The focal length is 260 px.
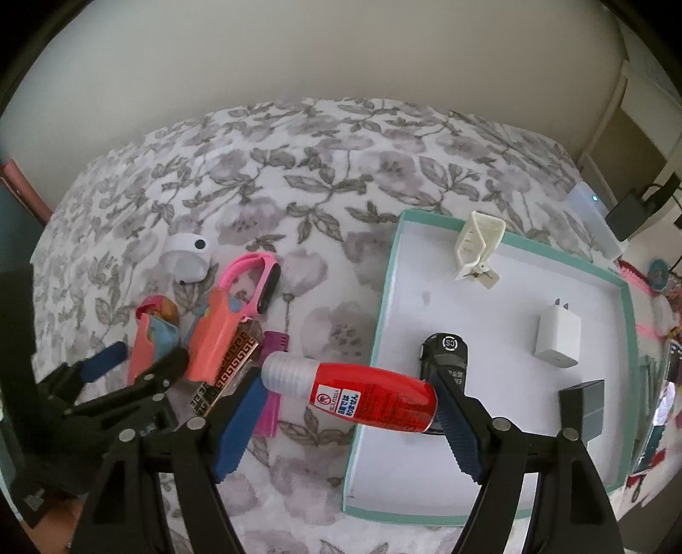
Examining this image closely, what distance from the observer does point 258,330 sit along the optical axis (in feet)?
0.681

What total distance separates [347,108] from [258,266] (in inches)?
12.14

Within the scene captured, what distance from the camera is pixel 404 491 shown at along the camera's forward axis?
15.2 cm

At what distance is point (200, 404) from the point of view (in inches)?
6.72

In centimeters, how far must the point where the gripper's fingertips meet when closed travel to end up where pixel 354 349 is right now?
6.9

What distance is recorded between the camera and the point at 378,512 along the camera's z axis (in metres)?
0.132

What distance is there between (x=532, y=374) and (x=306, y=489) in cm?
20.5

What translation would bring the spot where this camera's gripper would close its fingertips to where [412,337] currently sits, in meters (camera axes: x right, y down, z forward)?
(0.051, -0.008, 0.067)

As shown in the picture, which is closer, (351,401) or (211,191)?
(351,401)

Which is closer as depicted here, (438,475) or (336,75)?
(438,475)

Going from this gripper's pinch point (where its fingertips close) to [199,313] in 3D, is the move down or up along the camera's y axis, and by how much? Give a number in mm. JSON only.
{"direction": "up", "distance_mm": 26}

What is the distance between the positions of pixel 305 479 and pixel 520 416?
0.177 metres

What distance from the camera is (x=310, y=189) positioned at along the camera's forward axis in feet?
0.861

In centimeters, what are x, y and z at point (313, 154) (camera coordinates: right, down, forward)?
(-3.9, -17.8, 28.4)

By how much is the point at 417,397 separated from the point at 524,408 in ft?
0.479

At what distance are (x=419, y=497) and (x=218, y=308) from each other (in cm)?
20.4

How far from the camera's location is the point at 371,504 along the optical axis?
150mm

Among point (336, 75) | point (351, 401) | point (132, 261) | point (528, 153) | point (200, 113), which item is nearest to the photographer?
point (351, 401)

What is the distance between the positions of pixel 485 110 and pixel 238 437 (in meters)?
0.567

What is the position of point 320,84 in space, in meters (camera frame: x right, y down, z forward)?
(-0.045, -0.390, 0.353)

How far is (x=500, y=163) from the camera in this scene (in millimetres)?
277

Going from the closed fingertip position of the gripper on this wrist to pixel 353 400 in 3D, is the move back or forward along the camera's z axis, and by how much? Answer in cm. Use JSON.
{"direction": "back", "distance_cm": 3.1}

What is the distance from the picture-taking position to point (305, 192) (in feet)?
0.857

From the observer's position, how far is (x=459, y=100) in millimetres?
339

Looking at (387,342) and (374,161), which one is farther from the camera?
(374,161)

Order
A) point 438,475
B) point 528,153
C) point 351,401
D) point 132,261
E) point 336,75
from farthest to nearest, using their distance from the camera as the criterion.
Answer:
point 336,75 > point 528,153 > point 132,261 > point 438,475 > point 351,401

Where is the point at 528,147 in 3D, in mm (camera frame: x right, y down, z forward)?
(301, -252, 299)
